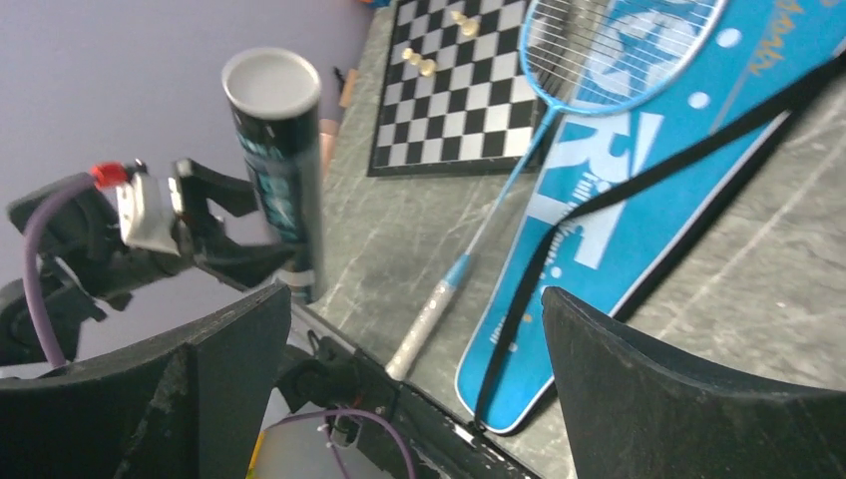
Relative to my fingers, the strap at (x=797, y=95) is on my right.
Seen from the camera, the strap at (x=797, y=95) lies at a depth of 0.367 m.
